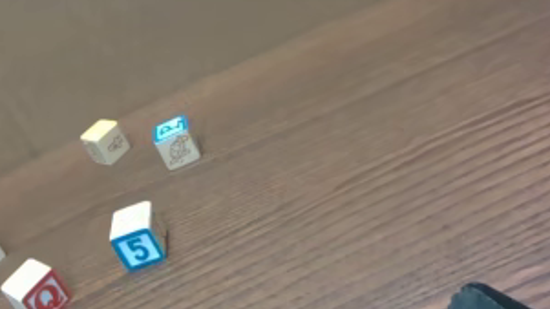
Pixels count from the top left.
From where this photo was taken, how far away is the surface at (470, 280)? Give it in centimetres. No need to be exact. Don't use digits. -> thirty-two centimetres
what depth is the surface at (90, 255) at
Give it in centimetres. No need to be exact. Don't use digits. -> forty-four centimetres
Who is nearer to the camera, the surface at (430, 209) or the surface at (412, 128)? -> the surface at (430, 209)
I need the depth offset of the surface at (95, 145) relative to the surface at (399, 267), please. Give it in centimetres. No need to be exact. Don't use digits. -> nineteen centimetres
